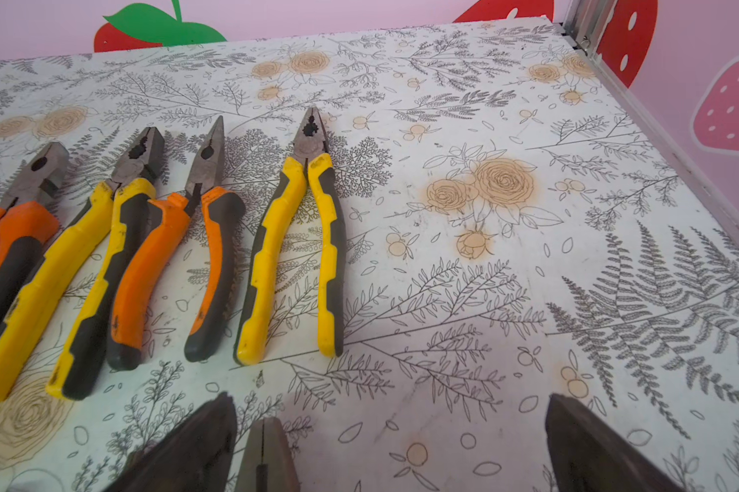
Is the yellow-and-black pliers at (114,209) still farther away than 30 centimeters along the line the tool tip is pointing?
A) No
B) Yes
A) No
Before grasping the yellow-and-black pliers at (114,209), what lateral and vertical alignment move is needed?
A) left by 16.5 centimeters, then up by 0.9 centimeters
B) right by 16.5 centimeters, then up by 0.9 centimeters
A) left by 16.5 centimeters, then up by 0.9 centimeters
